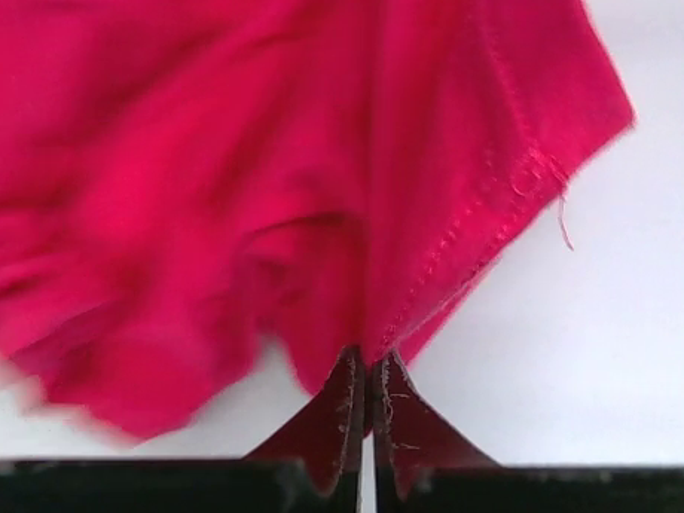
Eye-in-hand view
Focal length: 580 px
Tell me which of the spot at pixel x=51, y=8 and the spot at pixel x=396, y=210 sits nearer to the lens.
Between the spot at pixel x=51, y=8 and the spot at pixel x=396, y=210, the one more in the foreground is the spot at pixel x=396, y=210.

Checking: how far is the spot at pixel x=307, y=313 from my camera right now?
The z-distance from the camera to the spot at pixel x=307, y=313 is 18.0 cm.

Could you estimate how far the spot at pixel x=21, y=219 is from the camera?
The spot at pixel x=21, y=219 is at a depth of 19.7 cm.

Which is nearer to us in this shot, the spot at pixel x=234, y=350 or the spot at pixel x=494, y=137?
From the camera's viewpoint, the closer of the spot at pixel x=234, y=350 and the spot at pixel x=494, y=137 is the spot at pixel x=494, y=137.

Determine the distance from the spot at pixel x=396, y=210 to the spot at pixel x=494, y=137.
The estimated distance from the spot at pixel x=494, y=137 to the spot at pixel x=396, y=210 is 2.9 cm.

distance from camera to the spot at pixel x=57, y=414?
The camera is separated from the spot at pixel x=57, y=414 by 25.3 cm.

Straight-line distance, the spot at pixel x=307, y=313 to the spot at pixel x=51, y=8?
From the spot at pixel x=307, y=313 to the spot at pixel x=51, y=8 it is 12.3 cm.

